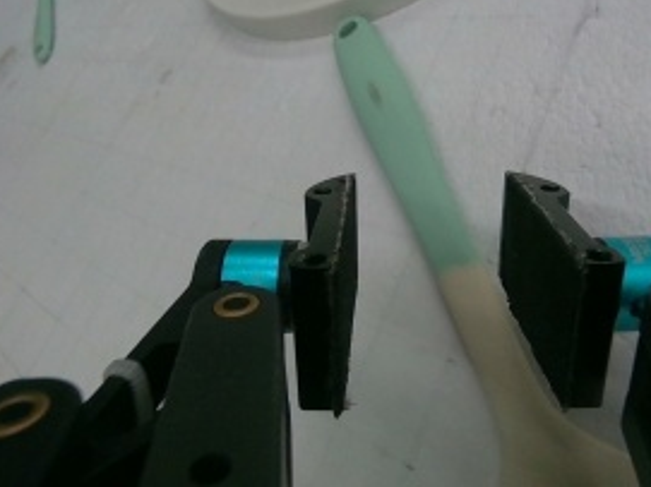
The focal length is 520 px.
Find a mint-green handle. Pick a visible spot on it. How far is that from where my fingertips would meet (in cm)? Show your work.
Where the fingertips would meet: pixel (418, 228), depth ≈ 11.2 cm
Mint-green handle: pixel (397, 113), depth ≈ 15.4 cm
Ahead = object depth − fingertip depth = 15.4 − 11.2 = 4.2 cm
Right of the fingertips ≈ -0.3 cm
Down from the fingertips ≈ -3.1 cm
Straight-line distance = √(ahead² + right² + down²) = √(4.2² + (-0.3)² + (-3.1)²) = 5.2 cm
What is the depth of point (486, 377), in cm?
10.9
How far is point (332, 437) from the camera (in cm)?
12.1
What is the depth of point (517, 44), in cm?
14.4
